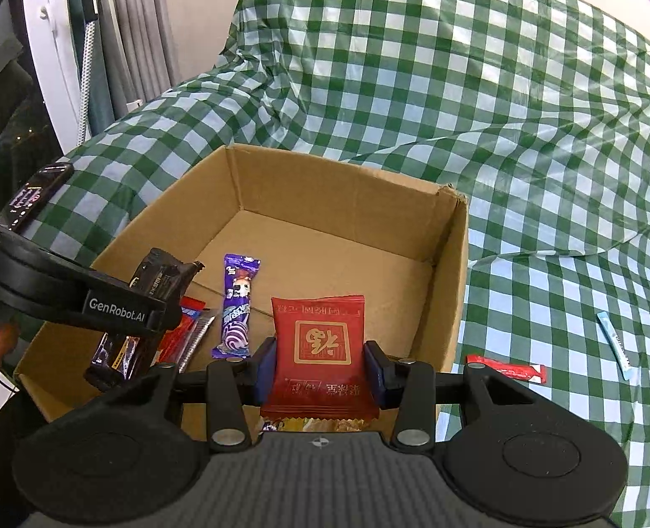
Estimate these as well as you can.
Query: Can you tell how much farther the camera is from point (65, 244) than from the red square packet seen at (320, 348)? Not visible? Then just say "unknown".
Result: About 95 mm further away.
Query: What is the depth value of the green checked cloth seen at (512, 117)? Not visible? Then just say "unknown".
Result: The camera is 415 mm from the green checked cloth seen at (512, 117).
Query: Find the purple candy wrapper and give the pixel. Not visible? Then just say "unknown".
Result: (237, 307)
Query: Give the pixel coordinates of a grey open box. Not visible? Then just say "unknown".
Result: unknown
